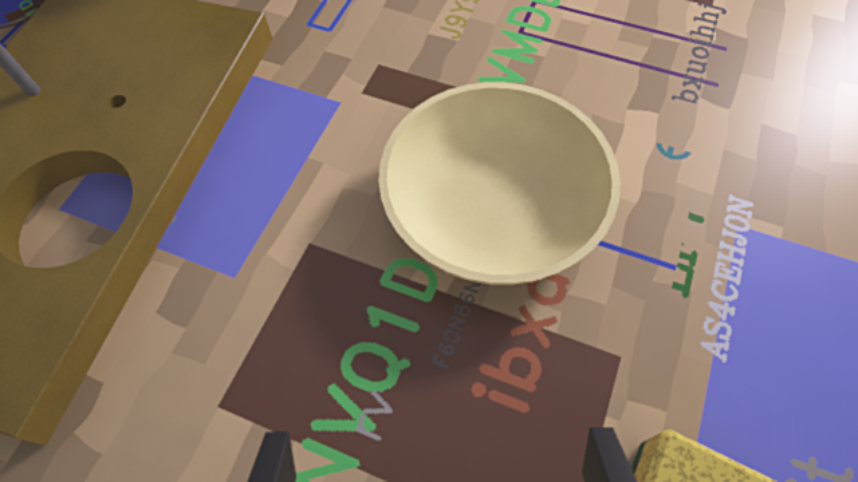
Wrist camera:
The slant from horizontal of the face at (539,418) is 0 deg.
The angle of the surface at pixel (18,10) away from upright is 0 deg.
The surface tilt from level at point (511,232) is 0 deg.
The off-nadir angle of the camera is 28 deg.
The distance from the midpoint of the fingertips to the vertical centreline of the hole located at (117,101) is 7.8 inches.
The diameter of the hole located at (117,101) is 0.3 inches.
